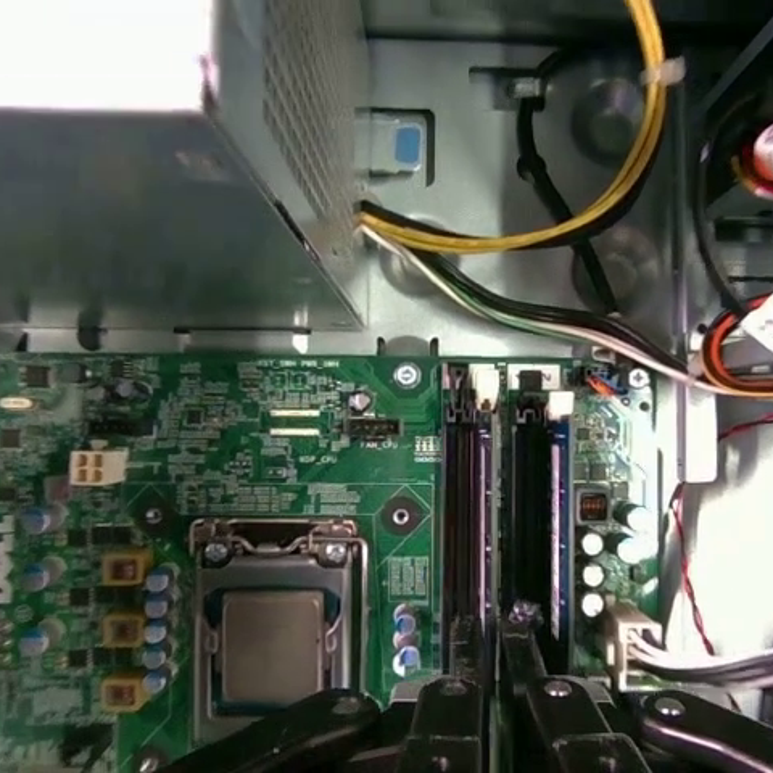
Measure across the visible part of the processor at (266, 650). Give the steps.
Actual size ≈ 3.0 cm
Opposite edges: (221, 650), (322, 650)
Apparent size = 322 - 221 = 101 px
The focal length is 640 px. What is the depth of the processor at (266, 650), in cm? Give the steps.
Distance from the camera = focal length * actual size / apparent size = 640 * 3.0 / 101 = 19.0 cm
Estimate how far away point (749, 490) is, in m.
0.217
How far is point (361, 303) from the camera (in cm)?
18.6
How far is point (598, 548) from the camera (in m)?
0.188
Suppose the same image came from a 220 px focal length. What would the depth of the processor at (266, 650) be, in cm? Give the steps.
Distance from the camera = focal length * actual size / apparent size = 220 * 3.0 / 101 = 6.5 cm
